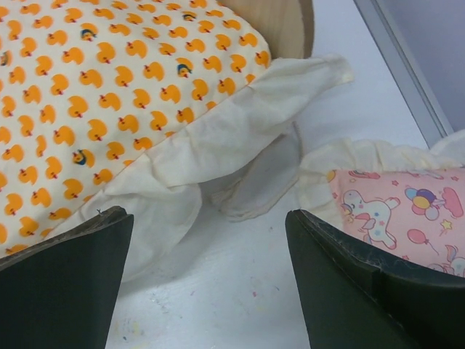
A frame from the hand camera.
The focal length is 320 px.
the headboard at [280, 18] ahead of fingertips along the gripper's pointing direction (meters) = 0.178
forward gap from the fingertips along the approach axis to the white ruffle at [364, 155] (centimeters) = 16.3
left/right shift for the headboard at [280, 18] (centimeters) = right: 5.8
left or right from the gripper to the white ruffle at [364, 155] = right
